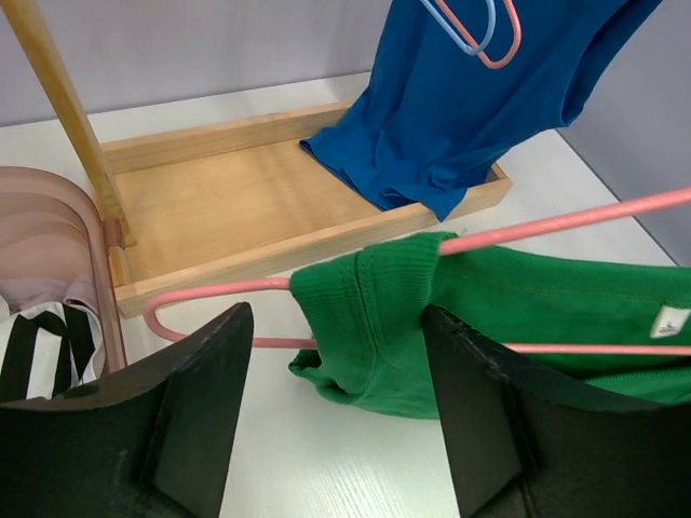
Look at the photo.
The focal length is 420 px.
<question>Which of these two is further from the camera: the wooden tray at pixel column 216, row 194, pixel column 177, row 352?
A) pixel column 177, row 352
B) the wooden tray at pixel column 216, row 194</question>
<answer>B)</answer>
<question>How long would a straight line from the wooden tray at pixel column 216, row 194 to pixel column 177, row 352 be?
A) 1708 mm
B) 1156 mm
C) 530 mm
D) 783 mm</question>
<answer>C)</answer>
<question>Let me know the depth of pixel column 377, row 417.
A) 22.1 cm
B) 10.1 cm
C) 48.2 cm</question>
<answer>C)</answer>
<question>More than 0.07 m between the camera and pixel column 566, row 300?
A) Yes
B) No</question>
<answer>A)</answer>
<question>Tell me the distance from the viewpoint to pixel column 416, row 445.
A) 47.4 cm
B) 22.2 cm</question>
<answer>A)</answer>
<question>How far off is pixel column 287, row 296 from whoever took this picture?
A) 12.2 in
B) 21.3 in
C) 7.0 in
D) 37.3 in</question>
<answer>B)</answer>
